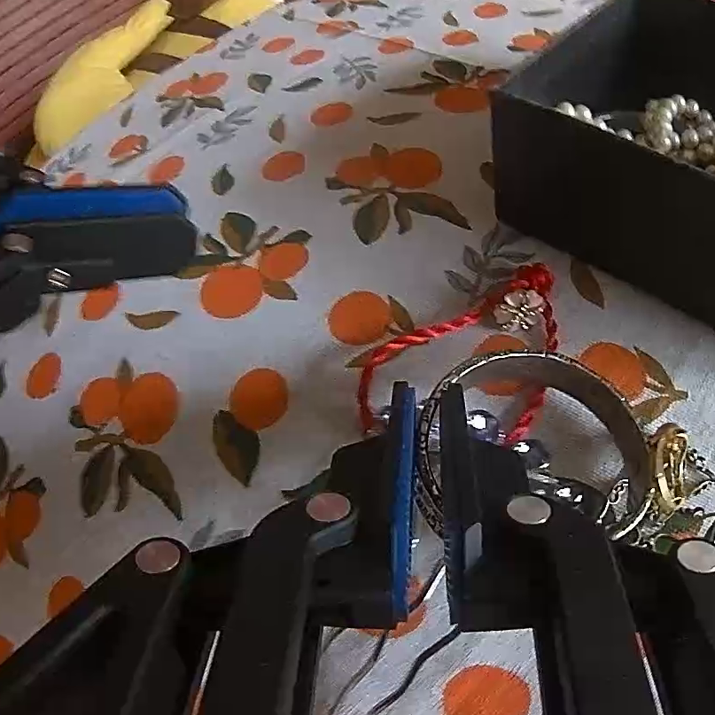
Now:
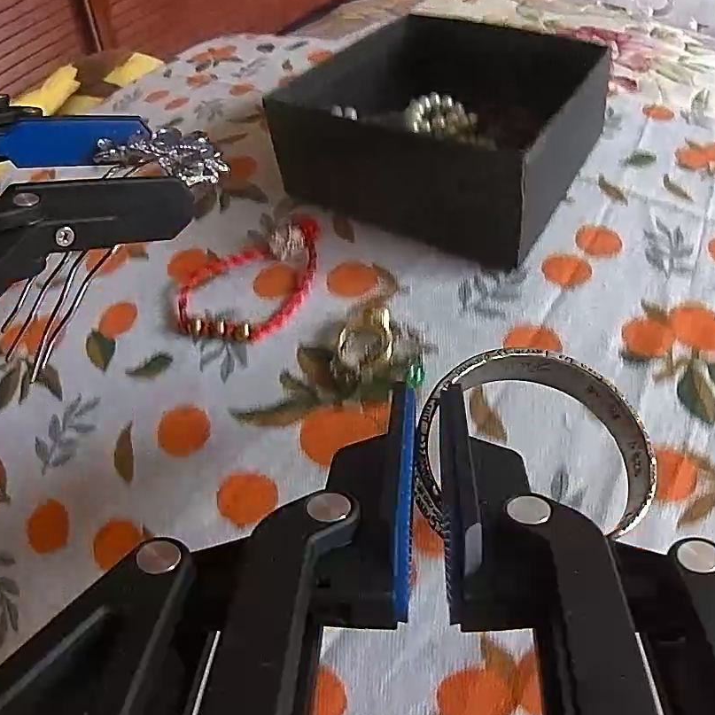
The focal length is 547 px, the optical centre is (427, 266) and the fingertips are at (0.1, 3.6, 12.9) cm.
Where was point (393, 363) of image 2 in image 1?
[676, 502]
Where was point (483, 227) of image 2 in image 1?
out of view
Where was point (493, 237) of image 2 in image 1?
out of view
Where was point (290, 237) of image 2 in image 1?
[527, 304]
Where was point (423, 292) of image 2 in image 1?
[705, 400]
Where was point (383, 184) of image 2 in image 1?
[644, 227]
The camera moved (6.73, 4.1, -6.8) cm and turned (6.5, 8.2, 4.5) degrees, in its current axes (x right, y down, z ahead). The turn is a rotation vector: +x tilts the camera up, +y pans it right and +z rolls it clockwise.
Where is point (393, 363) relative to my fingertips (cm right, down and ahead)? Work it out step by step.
Same point in image 1: (676, 502)
Lens distortion: too large to triangulate
Depth by eye ≈ 19.4 cm
Right of the camera = (x − centre x) × depth / focal length = (393 − 427) × 19.4 / 547 = -1.2 cm
Down from the camera = (y − centre y) × depth / focal length = (363 − 266) × 19.4 / 547 = 3.4 cm
Offset = (right, down, depth) − fingertips = (-1.2, 3.4, 19.4) − (0.1, 3.6, 12.9) = (-1.3, -0.2, 6.5) cm
Would closing now pinch that exact spot? no
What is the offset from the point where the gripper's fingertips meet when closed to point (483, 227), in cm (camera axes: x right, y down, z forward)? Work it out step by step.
Same point in image 1: out of view, so can't triangulate
Depth by eye ≈ 21.2 cm
Right of the camera = (x − centre x) × depth / focal length = (483 − 427) × 21.2 / 547 = 2.2 cm
Down from the camera = (y − centre y) × depth / focal length = (227 − 266) × 21.2 / 547 = -1.5 cm
Offset = (right, down, depth) − fingertips = (2.2, -1.5, 21.2) − (0.1, 3.6, 12.9) = (2.1, -5.1, 8.3) cm
Would closing now pinch that exact spot? no
